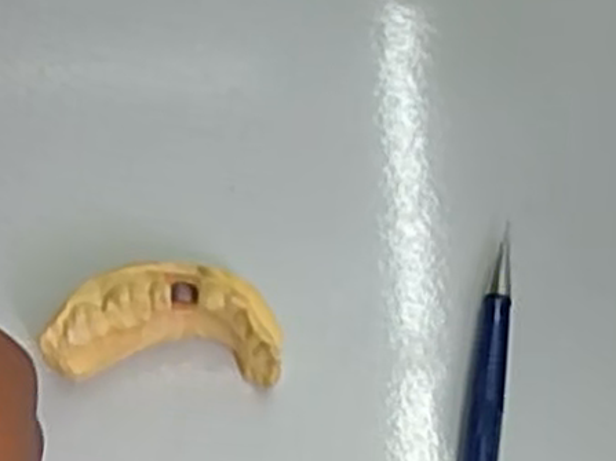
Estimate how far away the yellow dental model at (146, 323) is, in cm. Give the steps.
Edge pixels: (39, 336), (282, 349)
Physical size: about 6.0 cm
Size in pixels = sqrt((282 - 39)^2 + (349 - 336)^2) = 243 px
Focal length: about 1030 px
Distance from the camera = focal length * physical size / size in pixels = 1030 * 6.0 / 243 = 25.4 cm
